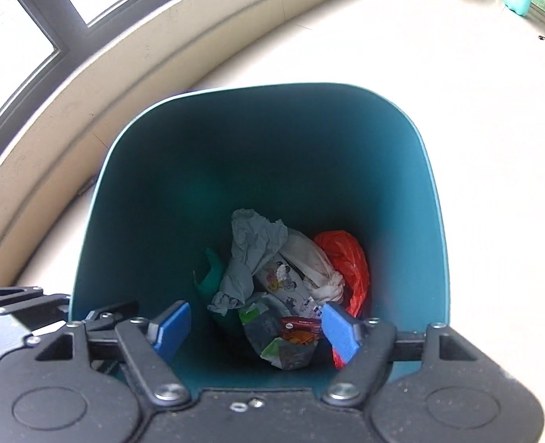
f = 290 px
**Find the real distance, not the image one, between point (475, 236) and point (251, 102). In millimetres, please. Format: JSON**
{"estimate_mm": 433}

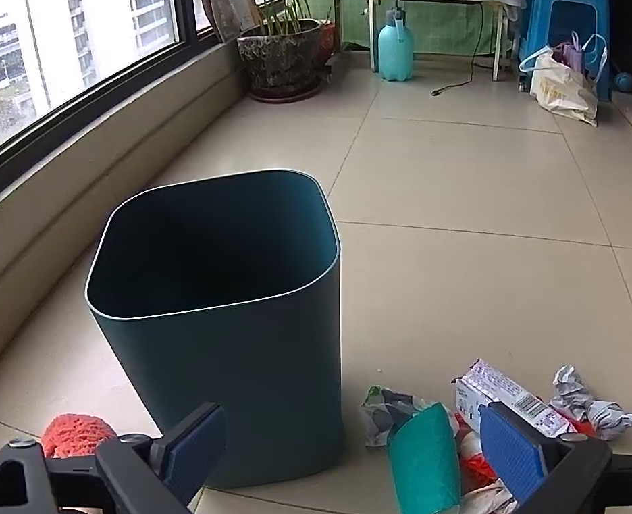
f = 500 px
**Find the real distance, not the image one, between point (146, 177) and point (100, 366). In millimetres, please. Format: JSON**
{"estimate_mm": 620}

